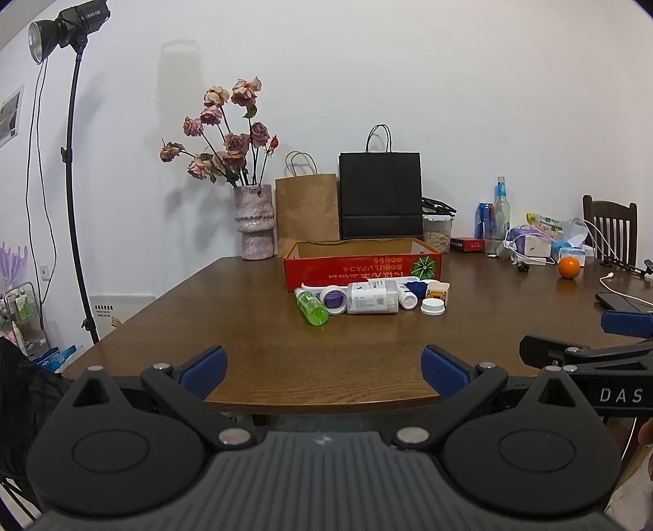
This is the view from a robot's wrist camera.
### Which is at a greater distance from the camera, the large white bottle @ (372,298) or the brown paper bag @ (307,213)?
brown paper bag

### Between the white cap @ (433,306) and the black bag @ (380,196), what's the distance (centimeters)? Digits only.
52.1

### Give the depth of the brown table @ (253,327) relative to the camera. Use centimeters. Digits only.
46.7

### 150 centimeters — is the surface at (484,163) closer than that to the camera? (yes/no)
Yes

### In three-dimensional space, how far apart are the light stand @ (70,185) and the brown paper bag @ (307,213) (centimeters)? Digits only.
81.6

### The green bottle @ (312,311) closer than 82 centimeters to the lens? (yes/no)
Yes

